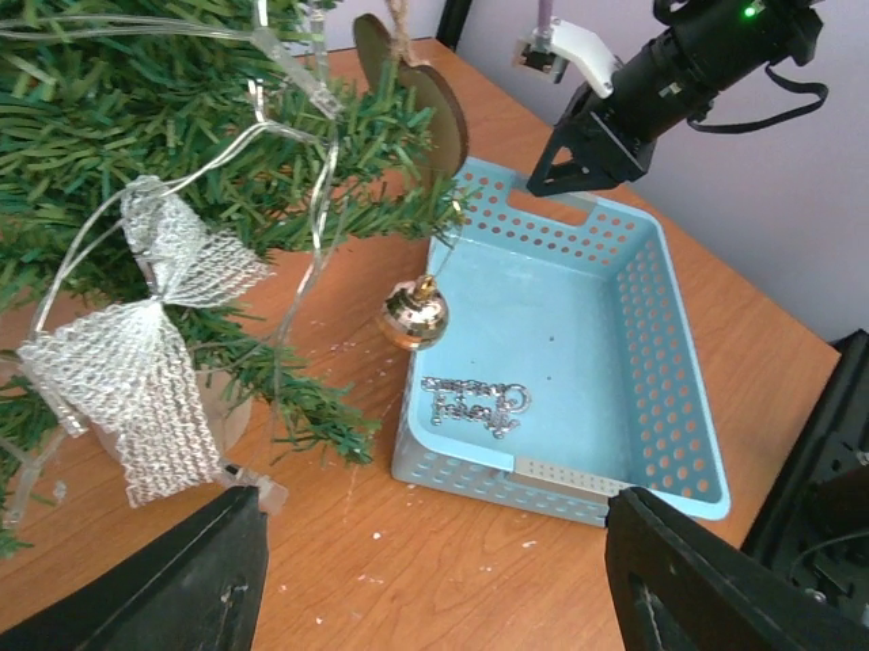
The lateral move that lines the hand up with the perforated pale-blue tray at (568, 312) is 12.7 centimeters to the right.
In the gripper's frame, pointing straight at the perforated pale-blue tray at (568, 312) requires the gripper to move down.
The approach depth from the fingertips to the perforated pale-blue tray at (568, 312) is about 40.3 centimeters.
